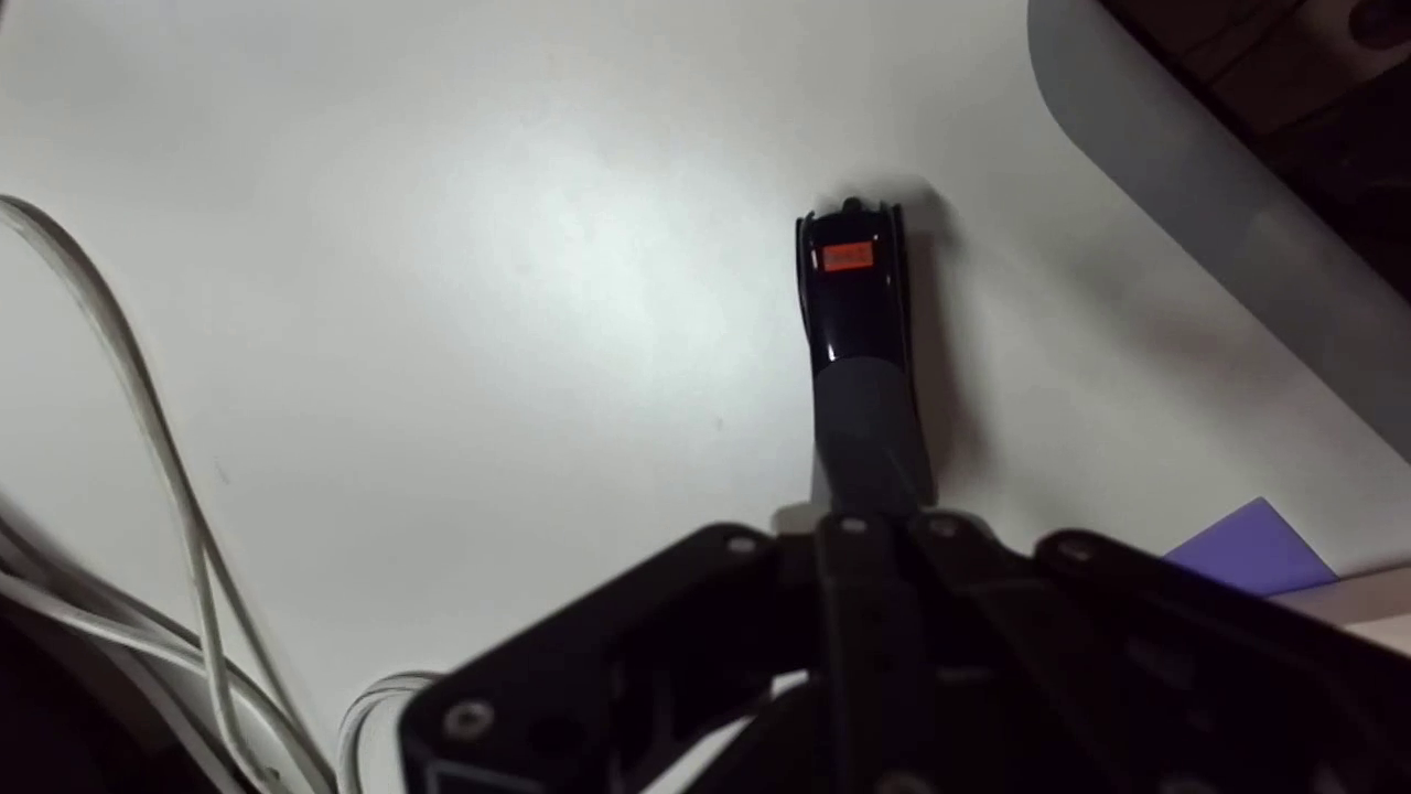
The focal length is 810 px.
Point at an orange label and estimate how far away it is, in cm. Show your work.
Location: (849, 256)
Opposite edges: (820, 260), (874, 253)
Apparent span = √((874 - 820)² + (260 - 253)²) = 54 px
Physical span ≈ 1.7 cm
Depth = focal length × physical span / apparent span = 810 × 1.7 / 54 = 25.5 cm
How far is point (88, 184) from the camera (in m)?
0.361
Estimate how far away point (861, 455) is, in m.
0.159
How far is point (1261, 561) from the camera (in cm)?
29.1
